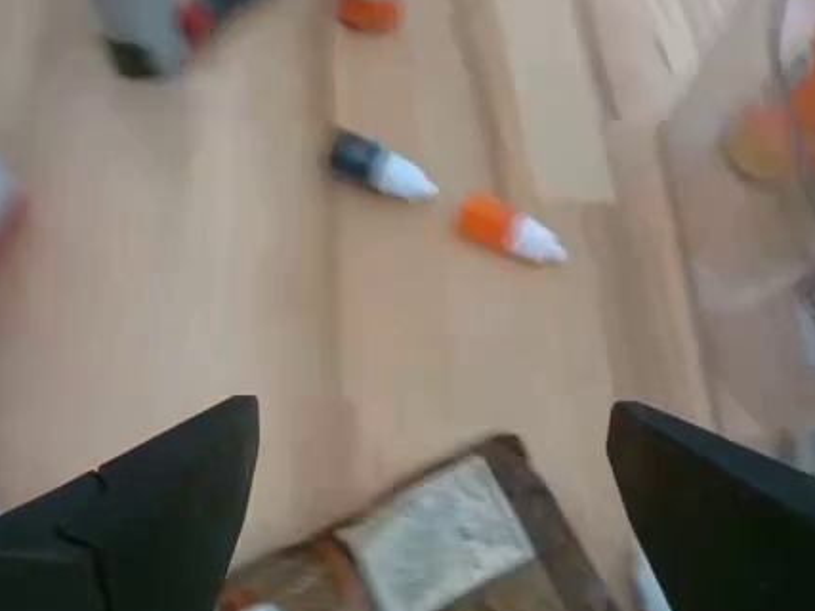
the brown packet at pixel (441, 541) fingertip range: 133 mm.
